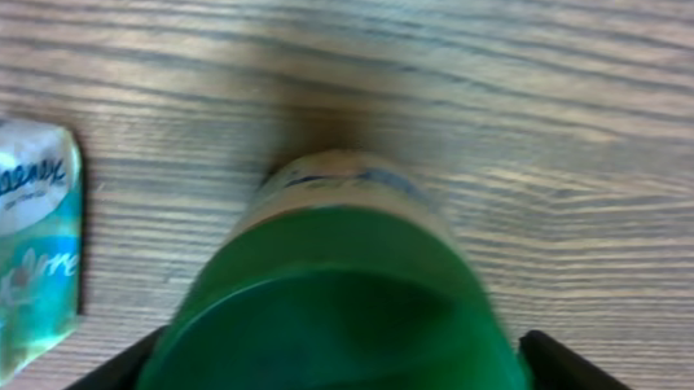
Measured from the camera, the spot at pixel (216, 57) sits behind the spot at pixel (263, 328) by 6.8cm.
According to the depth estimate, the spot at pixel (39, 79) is 13.3cm from the camera.
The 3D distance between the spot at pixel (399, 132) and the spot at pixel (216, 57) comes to 6.2cm.
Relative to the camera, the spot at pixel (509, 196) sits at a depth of 14.3cm.
